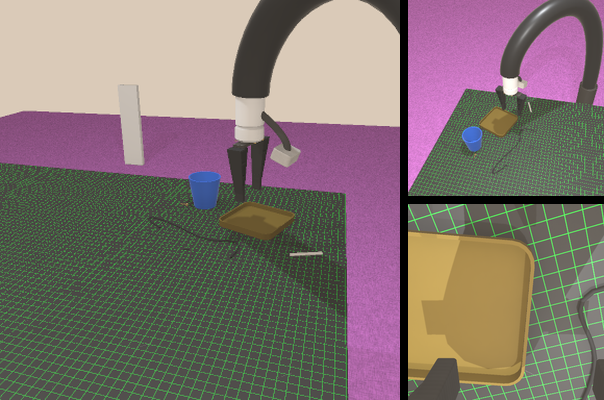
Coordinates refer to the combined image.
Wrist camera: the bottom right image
Give the distance from the end effector fingertips to the tray.
1. 0.11 m
2. 0.07 m
Answer: 1.
